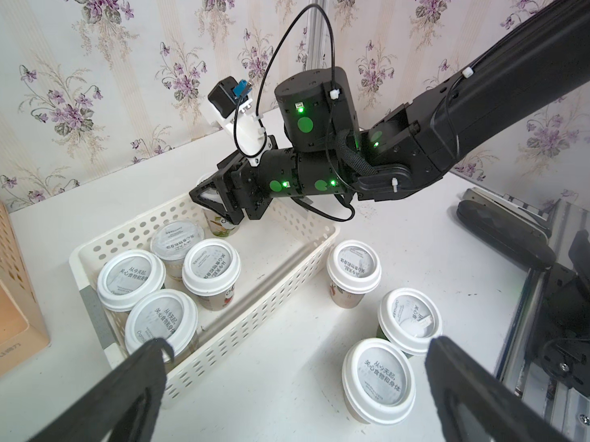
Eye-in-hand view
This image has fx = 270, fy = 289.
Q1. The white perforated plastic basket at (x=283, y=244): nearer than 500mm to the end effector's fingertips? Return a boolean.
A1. true

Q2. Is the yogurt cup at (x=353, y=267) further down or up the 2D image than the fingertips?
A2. up

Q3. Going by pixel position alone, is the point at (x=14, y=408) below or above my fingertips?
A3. below

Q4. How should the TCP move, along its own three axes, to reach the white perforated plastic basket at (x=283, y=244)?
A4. 26mm to the left, 191mm down, 319mm forward

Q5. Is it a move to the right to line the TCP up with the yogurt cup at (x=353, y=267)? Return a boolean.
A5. true

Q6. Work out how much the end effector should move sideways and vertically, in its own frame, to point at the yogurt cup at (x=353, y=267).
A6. 75mm to the right, 162mm down

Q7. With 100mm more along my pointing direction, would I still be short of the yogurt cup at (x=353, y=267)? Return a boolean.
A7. true

